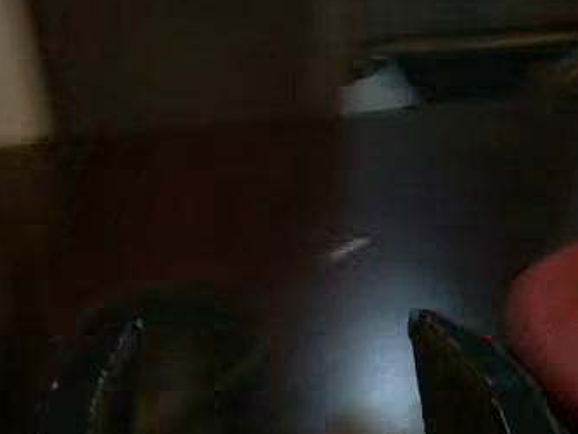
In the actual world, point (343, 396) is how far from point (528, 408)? Looks like 27.4 centimetres.
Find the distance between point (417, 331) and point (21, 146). Best guess: 70.6 centimetres.
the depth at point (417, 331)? 10.8 centimetres.
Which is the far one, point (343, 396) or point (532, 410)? That would be point (343, 396).
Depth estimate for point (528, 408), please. I'd estimate 7.9 centimetres.
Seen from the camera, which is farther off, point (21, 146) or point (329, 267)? The farther one is point (21, 146).
